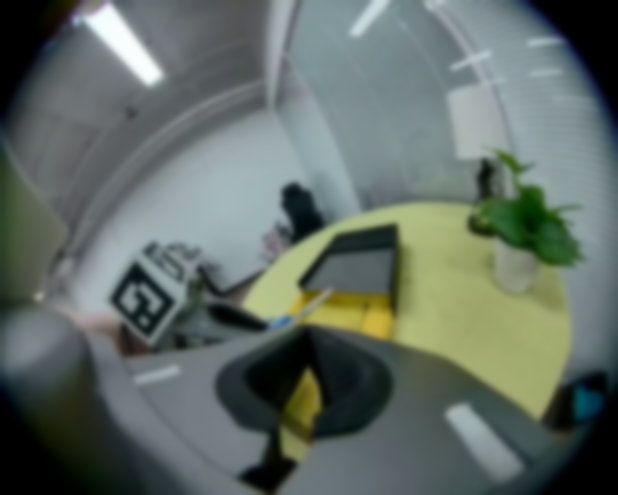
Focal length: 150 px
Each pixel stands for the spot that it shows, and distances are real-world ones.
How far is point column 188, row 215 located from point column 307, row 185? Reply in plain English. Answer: A straight line from point column 188, row 215 to point column 307, row 185 would be 205 cm long.
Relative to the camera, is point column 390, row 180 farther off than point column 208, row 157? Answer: no
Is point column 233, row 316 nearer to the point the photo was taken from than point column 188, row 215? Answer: yes
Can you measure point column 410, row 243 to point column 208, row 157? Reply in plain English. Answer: The actual distance between point column 410, row 243 and point column 208, row 157 is close to 280 cm.
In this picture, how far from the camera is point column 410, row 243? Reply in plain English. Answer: The distance from the camera to point column 410, row 243 is 39 cm.
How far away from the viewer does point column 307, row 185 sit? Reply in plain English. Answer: Along the camera's viewing axis, point column 307, row 185 is 226 cm out.
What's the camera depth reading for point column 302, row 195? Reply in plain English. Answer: The camera sees point column 302, row 195 at a depth of 216 cm.
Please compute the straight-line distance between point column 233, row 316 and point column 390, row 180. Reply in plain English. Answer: As the crow flies, point column 233, row 316 to point column 390, row 180 is 102 cm.
